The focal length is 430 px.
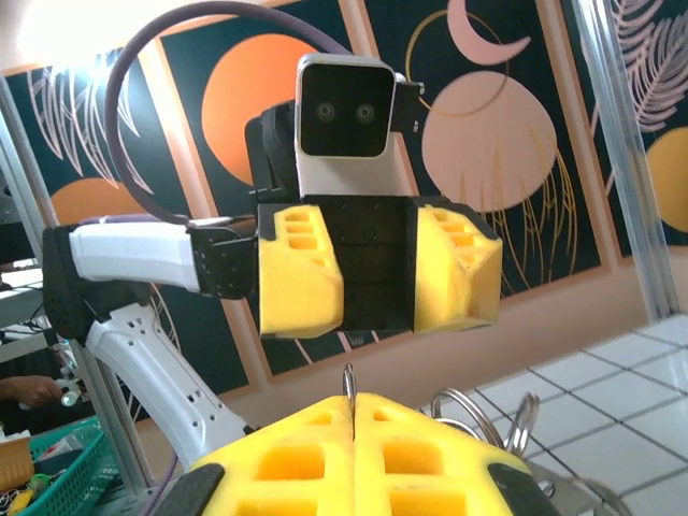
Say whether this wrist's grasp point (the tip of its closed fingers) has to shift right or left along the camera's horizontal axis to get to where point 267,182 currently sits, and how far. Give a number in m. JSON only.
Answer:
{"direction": "left", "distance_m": 0.055}

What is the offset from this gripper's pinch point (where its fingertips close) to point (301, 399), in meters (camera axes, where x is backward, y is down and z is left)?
(-0.670, 0.212, 0.078)

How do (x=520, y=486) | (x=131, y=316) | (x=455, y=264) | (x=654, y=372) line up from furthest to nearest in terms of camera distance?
1. (x=654, y=372)
2. (x=131, y=316)
3. (x=455, y=264)
4. (x=520, y=486)

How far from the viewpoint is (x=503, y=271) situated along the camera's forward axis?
2.617ft

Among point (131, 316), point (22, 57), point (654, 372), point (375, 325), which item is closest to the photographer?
point (375, 325)

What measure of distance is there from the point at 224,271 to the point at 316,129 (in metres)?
0.15

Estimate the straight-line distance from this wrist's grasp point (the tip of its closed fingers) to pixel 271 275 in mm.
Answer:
66

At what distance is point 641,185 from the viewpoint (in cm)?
78.4

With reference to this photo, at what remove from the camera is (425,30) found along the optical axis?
754 mm

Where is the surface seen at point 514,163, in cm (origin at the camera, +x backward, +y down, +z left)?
(-78.8, -18.4, -31.8)

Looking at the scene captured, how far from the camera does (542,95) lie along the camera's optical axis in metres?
0.78

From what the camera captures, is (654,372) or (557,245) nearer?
(654,372)

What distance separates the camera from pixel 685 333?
0.68 meters

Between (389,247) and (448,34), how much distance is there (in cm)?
70.0

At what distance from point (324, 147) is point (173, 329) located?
2.064ft

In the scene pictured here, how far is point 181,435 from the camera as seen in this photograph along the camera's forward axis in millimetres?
417

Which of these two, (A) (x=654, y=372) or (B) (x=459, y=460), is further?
(A) (x=654, y=372)

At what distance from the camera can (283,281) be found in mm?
142

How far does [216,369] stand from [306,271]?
67.1 cm

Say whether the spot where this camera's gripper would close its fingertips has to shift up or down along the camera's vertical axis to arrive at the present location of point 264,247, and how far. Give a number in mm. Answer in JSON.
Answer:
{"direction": "up", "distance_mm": 40}

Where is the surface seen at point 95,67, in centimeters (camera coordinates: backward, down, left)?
(-69.4, -32.2, 41.0)

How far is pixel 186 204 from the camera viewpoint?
0.72 meters

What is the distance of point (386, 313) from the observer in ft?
0.70

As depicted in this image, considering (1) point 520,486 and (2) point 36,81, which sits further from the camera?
(2) point 36,81

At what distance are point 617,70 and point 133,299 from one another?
879 mm

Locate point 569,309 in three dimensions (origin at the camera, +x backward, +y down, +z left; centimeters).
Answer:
(-80.9, 8.9, -43.2)

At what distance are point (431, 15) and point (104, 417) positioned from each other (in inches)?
35.16
